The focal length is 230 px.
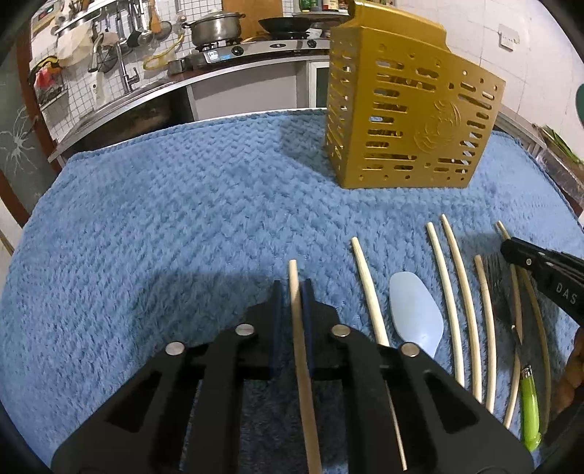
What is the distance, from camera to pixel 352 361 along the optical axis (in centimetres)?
6.0

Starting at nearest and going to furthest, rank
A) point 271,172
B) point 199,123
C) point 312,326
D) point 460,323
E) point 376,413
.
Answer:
1. point 376,413
2. point 312,326
3. point 460,323
4. point 271,172
5. point 199,123

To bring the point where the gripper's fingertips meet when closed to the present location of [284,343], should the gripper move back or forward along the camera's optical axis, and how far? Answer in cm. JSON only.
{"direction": "back", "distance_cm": 2.4}

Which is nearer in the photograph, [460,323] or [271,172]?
[460,323]

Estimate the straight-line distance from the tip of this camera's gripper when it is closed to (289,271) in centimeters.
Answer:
1.2

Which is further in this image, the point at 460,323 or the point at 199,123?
the point at 199,123

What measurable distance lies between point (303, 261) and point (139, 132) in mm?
939

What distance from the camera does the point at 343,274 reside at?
13.2cm

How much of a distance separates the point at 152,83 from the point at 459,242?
4.347ft

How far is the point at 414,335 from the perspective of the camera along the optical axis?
99mm

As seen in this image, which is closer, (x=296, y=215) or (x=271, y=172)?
(x=296, y=215)

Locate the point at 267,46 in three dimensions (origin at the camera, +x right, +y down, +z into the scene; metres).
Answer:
(-0.108, -0.846, 0.759)

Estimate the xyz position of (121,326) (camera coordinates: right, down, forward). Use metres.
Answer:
(-0.112, 0.062, 0.108)

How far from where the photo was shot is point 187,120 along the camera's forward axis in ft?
2.563

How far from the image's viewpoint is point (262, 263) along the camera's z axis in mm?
138

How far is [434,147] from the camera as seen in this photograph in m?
0.152

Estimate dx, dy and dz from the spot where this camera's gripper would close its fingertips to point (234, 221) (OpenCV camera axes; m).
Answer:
(-0.041, -0.043, 0.030)

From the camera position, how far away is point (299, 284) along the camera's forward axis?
0.126 metres

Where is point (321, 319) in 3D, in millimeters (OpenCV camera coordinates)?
(12, 35, 85)

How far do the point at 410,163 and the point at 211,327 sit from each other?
0.619 ft

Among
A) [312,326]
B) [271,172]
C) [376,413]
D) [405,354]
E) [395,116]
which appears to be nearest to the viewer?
[376,413]

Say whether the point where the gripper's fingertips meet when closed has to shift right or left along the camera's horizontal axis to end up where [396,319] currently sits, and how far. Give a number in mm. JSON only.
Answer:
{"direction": "right", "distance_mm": 58}

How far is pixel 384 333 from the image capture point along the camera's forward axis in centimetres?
10.4

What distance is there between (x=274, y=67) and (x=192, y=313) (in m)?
1.096

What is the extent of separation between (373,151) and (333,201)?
0.167 feet

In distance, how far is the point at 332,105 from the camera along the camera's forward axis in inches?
6.88

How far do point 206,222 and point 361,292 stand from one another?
11.8cm
